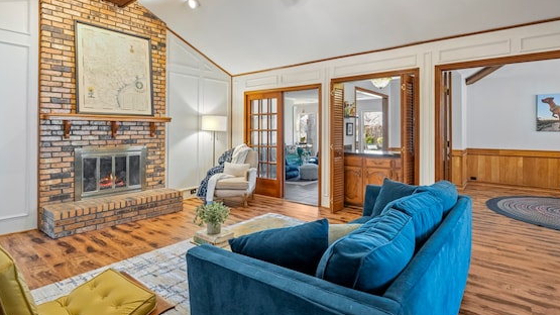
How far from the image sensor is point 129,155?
4861 millimetres

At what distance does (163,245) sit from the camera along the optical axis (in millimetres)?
3450

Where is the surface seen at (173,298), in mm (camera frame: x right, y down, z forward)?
(-792, 1044, 2393)

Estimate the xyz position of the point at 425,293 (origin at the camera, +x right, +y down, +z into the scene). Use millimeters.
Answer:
(517, 481, 1117)

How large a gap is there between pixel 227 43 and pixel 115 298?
454 centimetres

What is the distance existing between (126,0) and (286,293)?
15.0ft

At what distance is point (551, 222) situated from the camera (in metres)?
4.22

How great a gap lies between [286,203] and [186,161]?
194 cm

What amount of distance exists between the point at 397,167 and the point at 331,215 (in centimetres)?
124

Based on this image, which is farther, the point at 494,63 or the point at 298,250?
the point at 494,63

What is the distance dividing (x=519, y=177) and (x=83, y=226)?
8.28 metres

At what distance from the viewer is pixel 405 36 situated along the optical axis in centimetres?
398

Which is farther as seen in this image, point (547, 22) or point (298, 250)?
point (547, 22)

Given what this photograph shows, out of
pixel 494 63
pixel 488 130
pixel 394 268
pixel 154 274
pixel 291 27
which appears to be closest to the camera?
pixel 394 268

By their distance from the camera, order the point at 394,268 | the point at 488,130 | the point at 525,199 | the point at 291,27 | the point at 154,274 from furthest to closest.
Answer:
the point at 488,130
the point at 525,199
the point at 291,27
the point at 154,274
the point at 394,268

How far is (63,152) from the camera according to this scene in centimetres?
418

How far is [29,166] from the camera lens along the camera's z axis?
3957 mm

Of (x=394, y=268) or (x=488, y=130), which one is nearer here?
(x=394, y=268)

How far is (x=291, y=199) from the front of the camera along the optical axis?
583 cm

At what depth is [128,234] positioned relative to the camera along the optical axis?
3.82 meters

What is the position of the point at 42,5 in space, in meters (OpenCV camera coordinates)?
(-2.93, -1.88, 3.90)

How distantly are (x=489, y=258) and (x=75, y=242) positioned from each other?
14.4 ft

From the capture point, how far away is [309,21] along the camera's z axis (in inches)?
165
